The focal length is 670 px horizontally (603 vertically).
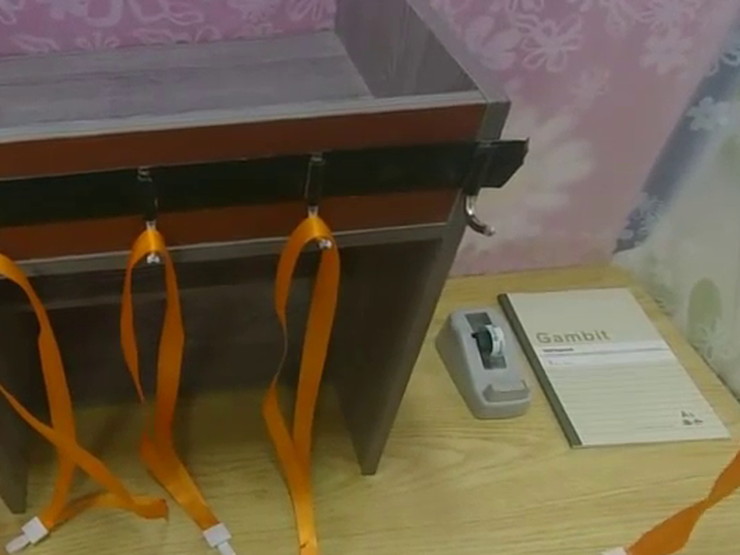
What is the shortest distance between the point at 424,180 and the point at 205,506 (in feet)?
1.220

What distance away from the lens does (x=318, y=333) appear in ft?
1.340

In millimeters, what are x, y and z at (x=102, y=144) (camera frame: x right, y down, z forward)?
(-114, -64, 277)

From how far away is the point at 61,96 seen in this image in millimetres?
439

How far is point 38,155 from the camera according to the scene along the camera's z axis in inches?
10.66

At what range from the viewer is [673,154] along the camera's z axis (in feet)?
2.500

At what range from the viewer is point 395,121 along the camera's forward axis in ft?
1.039

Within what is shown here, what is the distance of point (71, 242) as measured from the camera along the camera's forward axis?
1.160 feet

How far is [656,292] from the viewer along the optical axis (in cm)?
82.3

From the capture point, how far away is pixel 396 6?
1.347 feet

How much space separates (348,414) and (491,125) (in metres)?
0.373

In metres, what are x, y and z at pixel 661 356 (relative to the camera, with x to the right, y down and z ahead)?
(0.287, 0.092, 0.762)

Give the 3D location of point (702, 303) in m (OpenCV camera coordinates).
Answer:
(0.326, 0.032, 0.772)

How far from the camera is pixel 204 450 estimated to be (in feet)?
1.957
